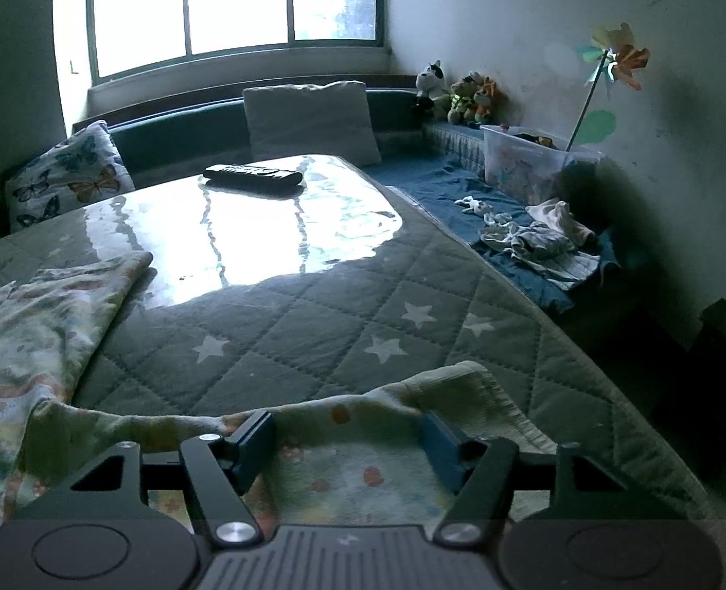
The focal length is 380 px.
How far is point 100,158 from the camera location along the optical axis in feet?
4.31

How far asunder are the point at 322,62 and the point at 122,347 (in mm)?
2631

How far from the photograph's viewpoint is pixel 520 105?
1450 millimetres

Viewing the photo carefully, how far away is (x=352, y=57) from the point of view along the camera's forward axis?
2.32 m

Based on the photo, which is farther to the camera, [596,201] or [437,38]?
[437,38]

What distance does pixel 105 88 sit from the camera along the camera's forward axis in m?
1.79

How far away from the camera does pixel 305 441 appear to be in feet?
0.52

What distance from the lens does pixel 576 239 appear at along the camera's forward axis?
99.4 centimetres

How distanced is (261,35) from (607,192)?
233.1 cm

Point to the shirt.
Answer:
[3, 343]

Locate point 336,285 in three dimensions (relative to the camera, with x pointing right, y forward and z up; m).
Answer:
(-0.018, 0.268, 0.007)

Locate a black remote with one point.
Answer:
[252, 173]

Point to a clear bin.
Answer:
(527,162)

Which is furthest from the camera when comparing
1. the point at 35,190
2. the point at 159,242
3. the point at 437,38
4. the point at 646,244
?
the point at 437,38

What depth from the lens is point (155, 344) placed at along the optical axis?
214 mm

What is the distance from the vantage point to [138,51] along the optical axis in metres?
1.86

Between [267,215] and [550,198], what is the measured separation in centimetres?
108.6

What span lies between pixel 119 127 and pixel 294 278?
183.5cm

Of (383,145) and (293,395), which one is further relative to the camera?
(383,145)

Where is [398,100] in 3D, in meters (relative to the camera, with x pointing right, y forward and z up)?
(0.192, 1.827, 1.030)
